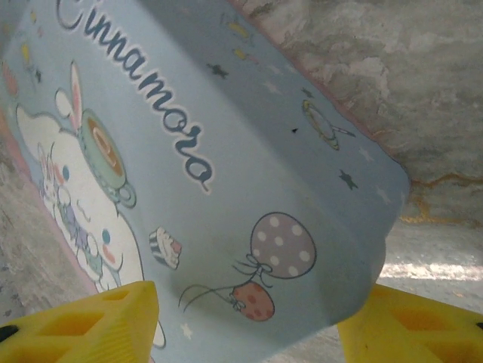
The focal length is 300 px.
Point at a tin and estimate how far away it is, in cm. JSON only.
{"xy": [226, 174], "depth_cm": 7.6}
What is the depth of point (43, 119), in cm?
12.6
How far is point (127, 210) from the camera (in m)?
0.10
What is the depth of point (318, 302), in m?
0.07
